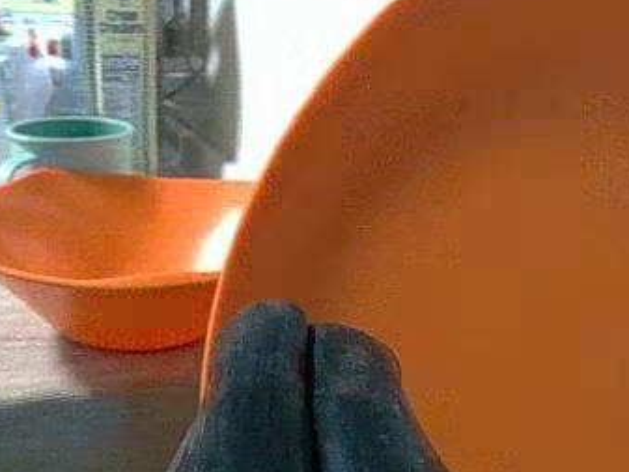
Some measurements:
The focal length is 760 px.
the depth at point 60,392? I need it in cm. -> 28.5 cm
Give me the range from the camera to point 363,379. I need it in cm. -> 7.7 cm
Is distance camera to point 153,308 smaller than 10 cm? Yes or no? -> no
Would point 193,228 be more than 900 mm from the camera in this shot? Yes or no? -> no
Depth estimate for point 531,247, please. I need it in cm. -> 15.8 cm
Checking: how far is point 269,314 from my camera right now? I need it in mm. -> 93 mm
